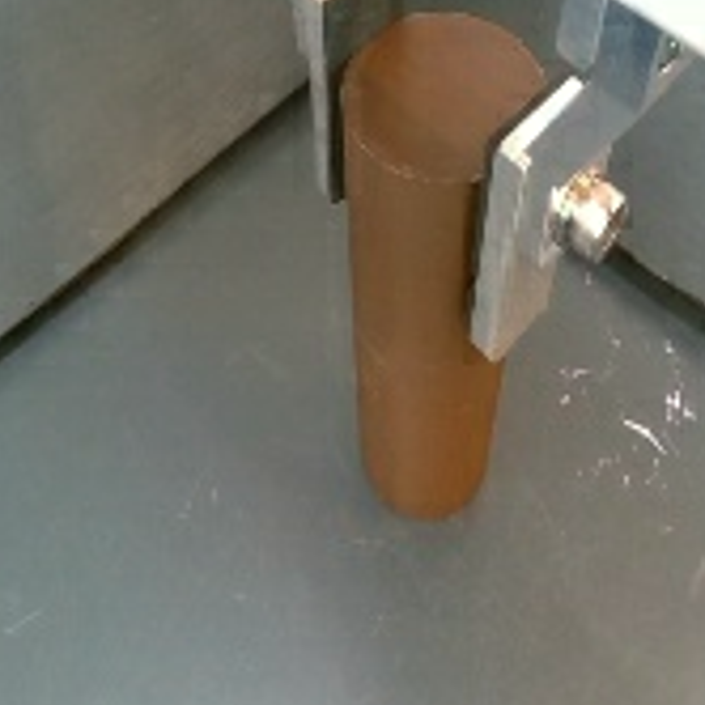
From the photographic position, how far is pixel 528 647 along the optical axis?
0.178m

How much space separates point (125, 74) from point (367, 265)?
0.148 metres

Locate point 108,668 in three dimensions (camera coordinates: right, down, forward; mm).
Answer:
(-67, 65, 184)

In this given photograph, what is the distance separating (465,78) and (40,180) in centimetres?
16.4

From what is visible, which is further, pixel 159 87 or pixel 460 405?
pixel 159 87

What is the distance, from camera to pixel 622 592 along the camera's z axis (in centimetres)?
18.4

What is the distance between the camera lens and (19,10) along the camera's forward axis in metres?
0.233

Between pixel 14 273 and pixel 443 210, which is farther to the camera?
pixel 14 273

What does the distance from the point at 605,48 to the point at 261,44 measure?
20.1cm

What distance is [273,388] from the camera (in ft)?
0.741

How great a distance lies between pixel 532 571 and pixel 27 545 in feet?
0.494

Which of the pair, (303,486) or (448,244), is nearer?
(448,244)

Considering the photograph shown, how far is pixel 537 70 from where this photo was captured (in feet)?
0.470

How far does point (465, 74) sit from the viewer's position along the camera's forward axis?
0.472 feet

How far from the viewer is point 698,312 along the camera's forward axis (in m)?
0.230

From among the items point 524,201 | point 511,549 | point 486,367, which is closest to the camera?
point 524,201

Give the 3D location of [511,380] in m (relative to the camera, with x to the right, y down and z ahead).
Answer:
(0.054, 0.007, 0.221)

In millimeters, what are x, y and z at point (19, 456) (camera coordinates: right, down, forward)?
(-108, 25, 219)

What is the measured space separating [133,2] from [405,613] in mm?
193

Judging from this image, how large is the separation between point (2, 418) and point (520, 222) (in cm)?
18.6

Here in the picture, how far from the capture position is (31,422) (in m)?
0.225

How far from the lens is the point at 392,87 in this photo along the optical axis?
5.57 inches

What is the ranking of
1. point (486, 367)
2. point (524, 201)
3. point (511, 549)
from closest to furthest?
point (524, 201) → point (486, 367) → point (511, 549)
